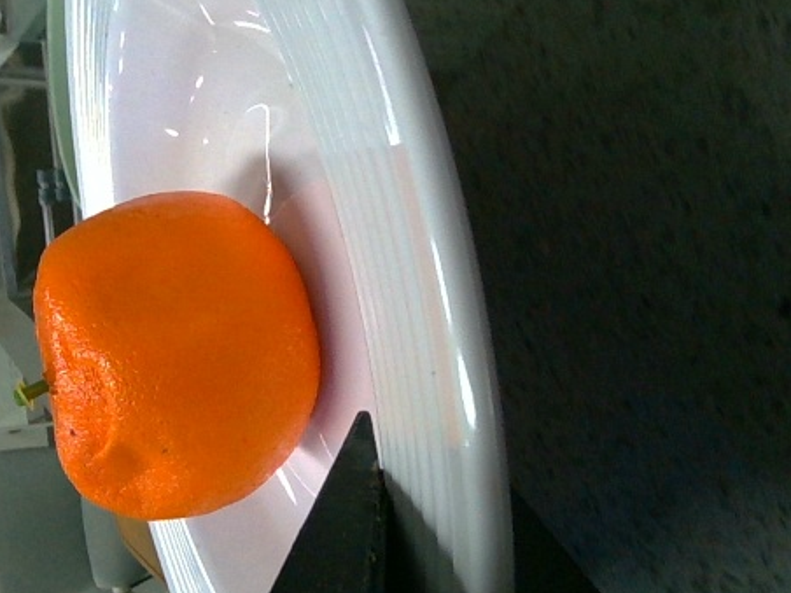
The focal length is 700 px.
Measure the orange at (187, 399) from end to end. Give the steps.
Real size ≈ 7.0 cm
Endpoints: (152, 195), (207, 512)
Apparent size = sqrt((207 - 152)^2 + (512 - 195)^2) = 322 px
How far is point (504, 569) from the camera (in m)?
0.068
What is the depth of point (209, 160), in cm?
19.1
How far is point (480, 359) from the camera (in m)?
0.065
